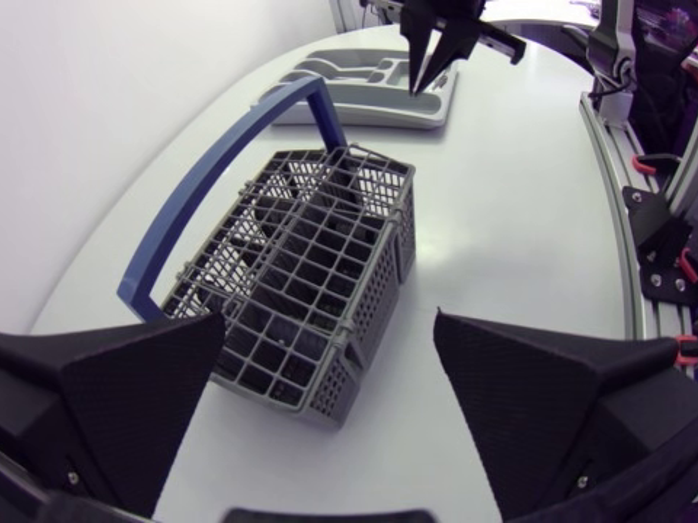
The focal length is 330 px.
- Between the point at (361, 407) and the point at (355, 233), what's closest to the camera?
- the point at (355, 233)
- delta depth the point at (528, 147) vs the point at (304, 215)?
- 17.0 cm
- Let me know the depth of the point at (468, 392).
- 8.4 cm
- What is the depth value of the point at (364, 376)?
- 29.0 cm
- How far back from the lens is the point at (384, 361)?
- 30.2 cm
